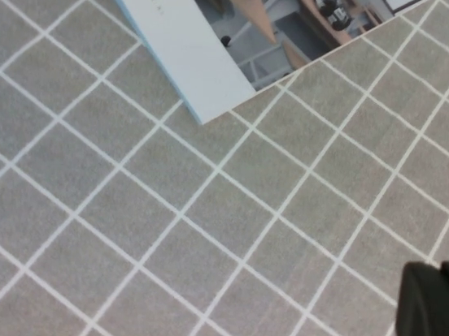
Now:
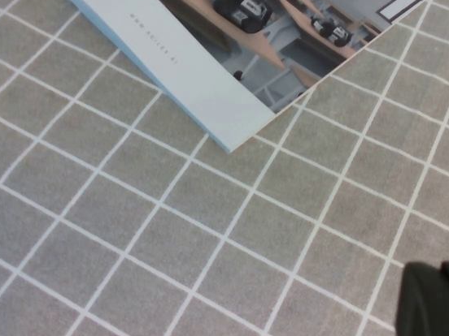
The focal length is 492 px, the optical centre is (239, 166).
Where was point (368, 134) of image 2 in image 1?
[344, 130]
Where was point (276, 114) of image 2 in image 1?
[256, 91]
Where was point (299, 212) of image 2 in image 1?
[261, 200]
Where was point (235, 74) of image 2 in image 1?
[223, 39]
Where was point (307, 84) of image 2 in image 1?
[295, 65]
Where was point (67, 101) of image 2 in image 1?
[37, 33]
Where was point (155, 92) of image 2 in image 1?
[134, 41]
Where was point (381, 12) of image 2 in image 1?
[387, 0]
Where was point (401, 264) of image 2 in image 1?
[348, 268]
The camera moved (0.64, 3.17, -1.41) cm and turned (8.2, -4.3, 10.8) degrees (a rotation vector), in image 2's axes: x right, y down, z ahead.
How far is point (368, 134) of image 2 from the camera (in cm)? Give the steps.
Same point in image 1: (344, 130)
Lens distortion: small
Without the rotation = (344, 130) rotated by (-8.2, 4.3, -10.8) degrees = (381, 177)
Disparity in y = 177 - 134 = 43 px
Pixels from centre = 177 - 166 = 11 px
Depth = (focal length × move down - pixels from centre × move ahead) / disparity = (492 × 3.17 - 11 × (-1.41)) / 43 = (1559.64 - (-15.51)) / 43 = 1575.15 / 43 = 36.6 cm
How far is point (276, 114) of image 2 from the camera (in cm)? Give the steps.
Same point in image 1: (256, 91)
Lens distortion: small
Without the rotation = (256, 91) rotated by (-8.2, 4.3, -10.8) degrees = (285, 156)
Disparity in y = 156 - 114 = 42 px
Pixels from centre = 156 - 166 = -10 px
Depth = (focal length × move down - pixels from centre × move ahead) / disparity = (492 × 3.17 - (-10) × (-1.41)) / 42 = (1559.64 - 14.1) / 42 = 1545.54 / 42 = 36.8 cm
